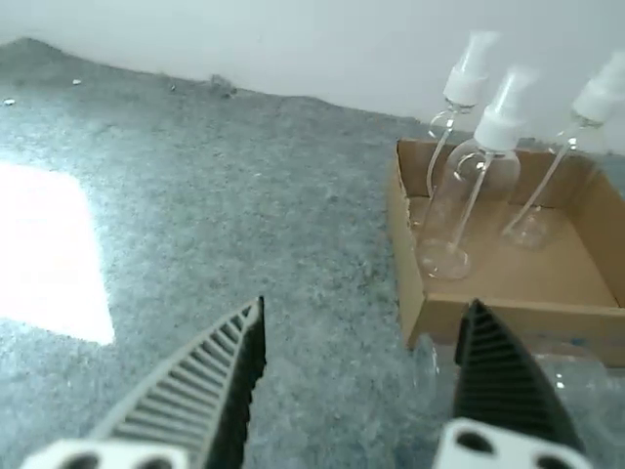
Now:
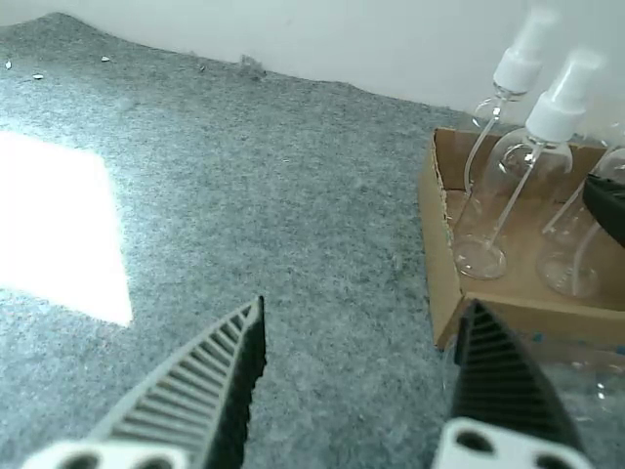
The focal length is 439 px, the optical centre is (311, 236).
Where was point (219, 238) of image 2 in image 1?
[195, 253]
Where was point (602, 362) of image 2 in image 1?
[558, 351]
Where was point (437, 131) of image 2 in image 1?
[399, 142]
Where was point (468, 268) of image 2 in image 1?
[435, 270]
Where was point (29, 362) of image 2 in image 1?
[13, 382]
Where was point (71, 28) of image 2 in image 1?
[40, 53]
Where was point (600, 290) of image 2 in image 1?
[556, 285]
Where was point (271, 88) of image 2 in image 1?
[242, 104]
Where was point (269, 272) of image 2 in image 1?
[245, 282]
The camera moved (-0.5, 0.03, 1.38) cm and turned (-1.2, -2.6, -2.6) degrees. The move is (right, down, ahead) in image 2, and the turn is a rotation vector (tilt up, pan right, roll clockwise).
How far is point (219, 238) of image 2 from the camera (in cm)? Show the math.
In image 1: (195, 253)
Lens distortion: small
Corrected for the turn = (195, 253) rotated by (1.2, 2.6, 2.6) degrees = (216, 239)
Disparity in x = 216 - 219 = -3 px, too small to triangulate
Depth ≈ 30.2 cm
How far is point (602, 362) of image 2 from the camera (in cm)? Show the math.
In image 1: (558, 351)
Lens distortion: small
Corrected for the turn = (558, 351) rotated by (1.2, 2.6, 2.6) degrees = (578, 356)
Disparity in x = 578 - 602 = -24 px
Pixels from centre = 578 - 311 = 267 px
Depth = (focal length × move right - pixels from centre × move ahead) / disparity = (439 × (-0.5) - 267 × 1.38) / (-24) = (-219.5 - 368.46) / (-24) = -587.96 / (-24) = 24.5 cm
